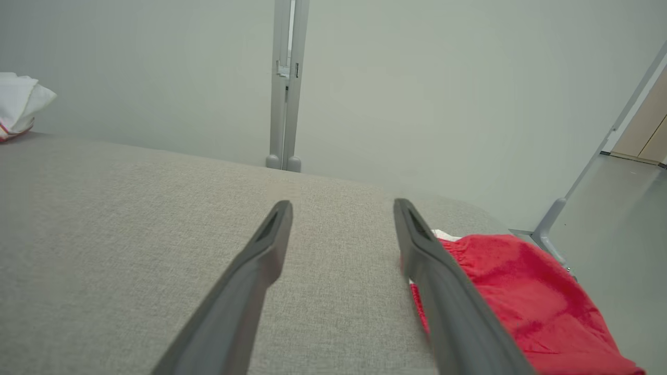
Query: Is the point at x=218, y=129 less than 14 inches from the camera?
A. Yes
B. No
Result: B.
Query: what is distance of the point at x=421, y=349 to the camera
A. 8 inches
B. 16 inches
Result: A.
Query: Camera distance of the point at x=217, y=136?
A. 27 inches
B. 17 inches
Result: A.
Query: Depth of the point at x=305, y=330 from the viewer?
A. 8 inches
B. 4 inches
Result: A.
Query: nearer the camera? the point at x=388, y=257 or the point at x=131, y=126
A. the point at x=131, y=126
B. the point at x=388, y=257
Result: B.
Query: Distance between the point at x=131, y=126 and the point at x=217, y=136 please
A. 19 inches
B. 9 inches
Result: B.
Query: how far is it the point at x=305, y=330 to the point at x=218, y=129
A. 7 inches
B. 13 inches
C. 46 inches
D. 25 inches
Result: D.
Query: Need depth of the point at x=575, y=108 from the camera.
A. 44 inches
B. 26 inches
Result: B.
